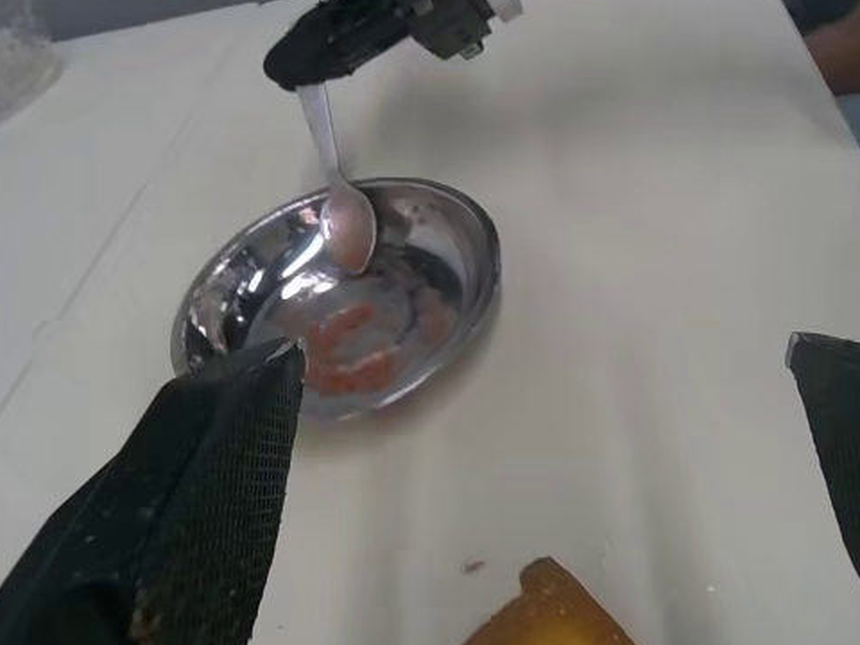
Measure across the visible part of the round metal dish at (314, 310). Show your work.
Real size: about 13.6 cm
Opposite edges: (172, 349), (499, 260)
Size in pixels = sqrt((499 - 172)^2 + (349 - 260)^2) = 339 px
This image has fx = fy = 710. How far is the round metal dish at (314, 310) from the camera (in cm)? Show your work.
Depth = focal length * real size / size in pixels = 710 * 13.6 / 339 = 28.5 cm
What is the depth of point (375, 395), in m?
0.257
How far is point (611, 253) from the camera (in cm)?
30.3
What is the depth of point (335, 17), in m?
0.312
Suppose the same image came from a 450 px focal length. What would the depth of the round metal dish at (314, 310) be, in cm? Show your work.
Depth = focal length * real size / size in pixels = 450 * 13.6 / 339 = 18.1 cm
